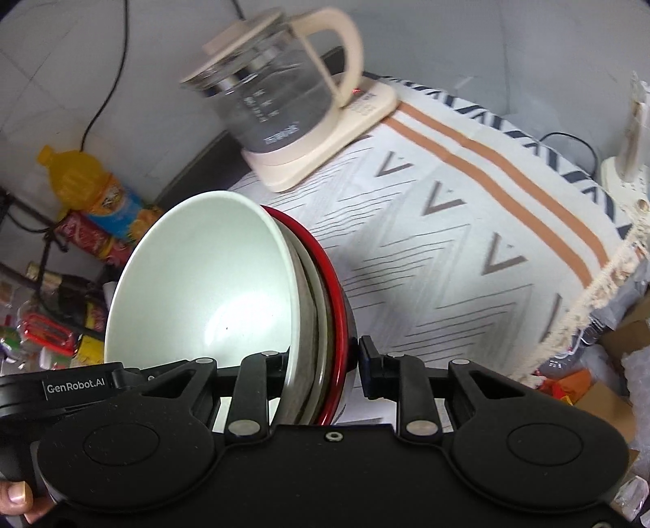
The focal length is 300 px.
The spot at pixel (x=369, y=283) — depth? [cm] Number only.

28

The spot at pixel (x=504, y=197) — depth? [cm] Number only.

25

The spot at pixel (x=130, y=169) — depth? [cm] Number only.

40

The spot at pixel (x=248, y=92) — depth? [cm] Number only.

27

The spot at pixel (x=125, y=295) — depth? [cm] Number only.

15

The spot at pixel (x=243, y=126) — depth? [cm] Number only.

31

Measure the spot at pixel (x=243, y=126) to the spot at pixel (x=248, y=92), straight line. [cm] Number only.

5

